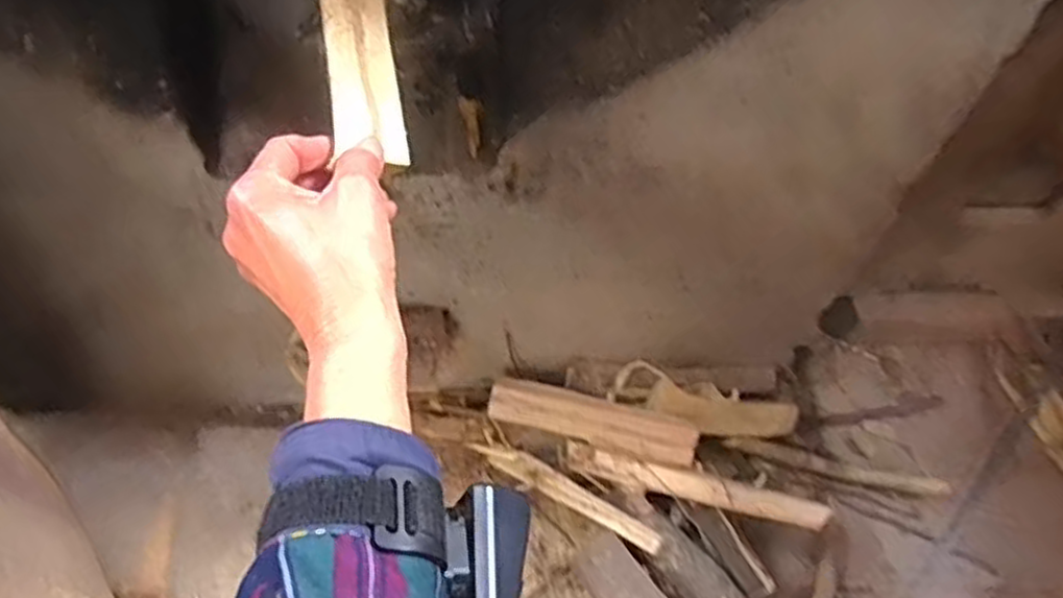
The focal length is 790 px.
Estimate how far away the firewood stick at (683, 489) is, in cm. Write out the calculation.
Endpoints: (565, 454), (833, 516)
True span ~ 25.9 cm
Apparent span = sqrt((833 - 565)**2 + (516 - 454)**2) = 275 px
Distance from the camera = focal length * true span / apparent span = 790 * 25.9 / 275 = 74.4 cm
